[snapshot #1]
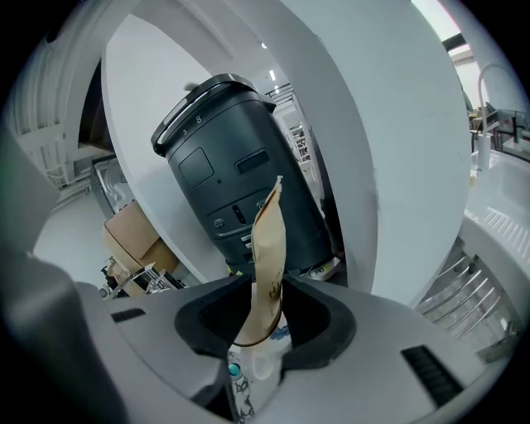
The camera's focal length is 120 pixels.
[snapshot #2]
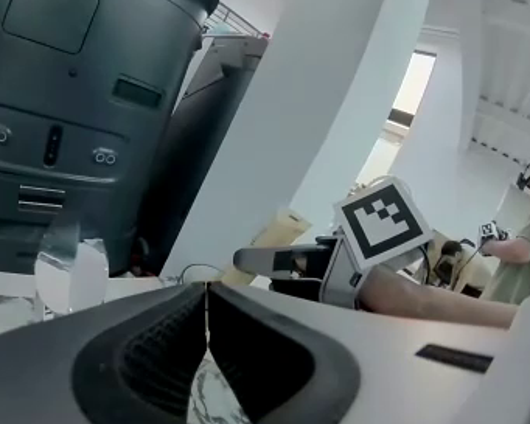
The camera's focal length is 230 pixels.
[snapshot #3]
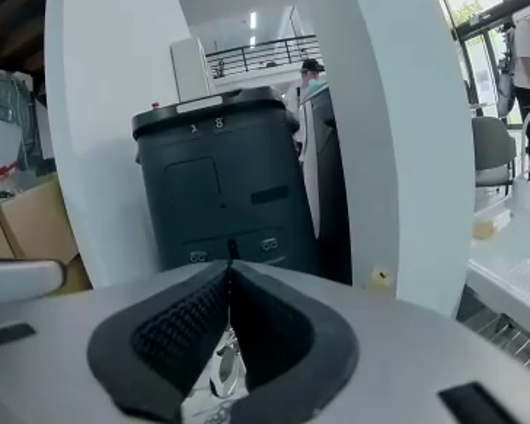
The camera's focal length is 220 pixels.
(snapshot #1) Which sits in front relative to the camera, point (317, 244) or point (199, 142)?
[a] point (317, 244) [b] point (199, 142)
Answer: b
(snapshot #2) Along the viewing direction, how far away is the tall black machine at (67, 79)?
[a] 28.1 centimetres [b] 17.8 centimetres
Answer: a
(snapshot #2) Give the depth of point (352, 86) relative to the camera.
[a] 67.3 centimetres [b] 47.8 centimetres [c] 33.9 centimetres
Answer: c
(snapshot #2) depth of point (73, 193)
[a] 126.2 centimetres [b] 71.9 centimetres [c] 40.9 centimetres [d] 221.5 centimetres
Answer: c
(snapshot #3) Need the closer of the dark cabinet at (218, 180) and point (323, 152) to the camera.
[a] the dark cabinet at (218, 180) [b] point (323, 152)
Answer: a
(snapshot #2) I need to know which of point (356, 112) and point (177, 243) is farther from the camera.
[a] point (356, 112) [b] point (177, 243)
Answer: b
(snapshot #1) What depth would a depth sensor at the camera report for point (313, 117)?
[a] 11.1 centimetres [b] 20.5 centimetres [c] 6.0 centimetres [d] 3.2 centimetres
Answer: b
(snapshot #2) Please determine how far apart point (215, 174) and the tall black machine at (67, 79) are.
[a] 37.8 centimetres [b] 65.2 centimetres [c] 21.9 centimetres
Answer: a
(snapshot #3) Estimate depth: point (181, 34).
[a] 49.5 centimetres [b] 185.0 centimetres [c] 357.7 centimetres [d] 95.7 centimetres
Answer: b
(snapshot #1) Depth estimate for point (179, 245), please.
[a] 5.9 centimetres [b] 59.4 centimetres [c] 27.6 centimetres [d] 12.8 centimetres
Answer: b
